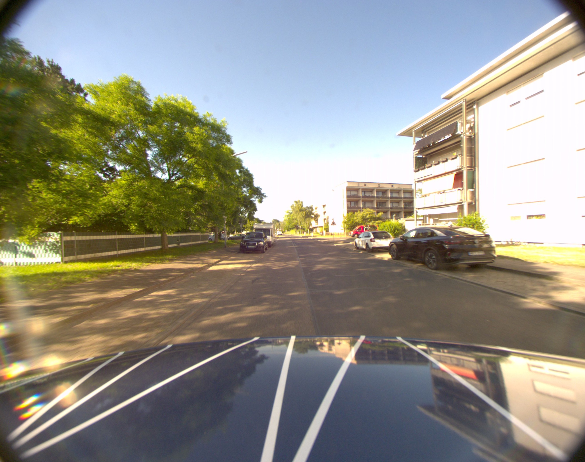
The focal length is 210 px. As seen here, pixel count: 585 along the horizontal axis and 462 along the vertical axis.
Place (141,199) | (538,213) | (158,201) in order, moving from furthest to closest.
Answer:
(538,213) → (158,201) → (141,199)

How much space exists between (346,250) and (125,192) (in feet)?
47.4

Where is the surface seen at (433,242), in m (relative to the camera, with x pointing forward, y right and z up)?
(7.45, 5.07, -0.34)

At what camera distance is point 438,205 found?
18498 mm

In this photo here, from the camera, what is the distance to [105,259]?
12217 millimetres

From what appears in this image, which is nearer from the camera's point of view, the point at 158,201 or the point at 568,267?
the point at 568,267

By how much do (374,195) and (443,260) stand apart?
49833 mm

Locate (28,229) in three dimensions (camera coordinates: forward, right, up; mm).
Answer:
(5499, -7100, 104)

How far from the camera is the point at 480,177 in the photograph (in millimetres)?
16743

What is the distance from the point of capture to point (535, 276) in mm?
6163

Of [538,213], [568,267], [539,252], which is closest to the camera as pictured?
[568,267]

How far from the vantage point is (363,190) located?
5296 cm

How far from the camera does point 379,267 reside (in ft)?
29.8

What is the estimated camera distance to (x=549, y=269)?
684 cm

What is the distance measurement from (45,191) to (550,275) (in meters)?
15.2

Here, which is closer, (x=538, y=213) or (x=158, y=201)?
(x=158, y=201)

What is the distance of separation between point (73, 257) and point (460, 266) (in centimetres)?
1701

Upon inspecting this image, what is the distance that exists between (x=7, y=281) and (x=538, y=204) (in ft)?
87.8

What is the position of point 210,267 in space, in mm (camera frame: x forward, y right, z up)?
(10004, -4057, -1670)

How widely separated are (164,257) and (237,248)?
6946mm

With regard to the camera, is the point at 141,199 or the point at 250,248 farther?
the point at 250,248

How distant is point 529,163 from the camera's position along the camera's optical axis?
14.1m

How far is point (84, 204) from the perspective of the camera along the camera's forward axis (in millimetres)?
6832
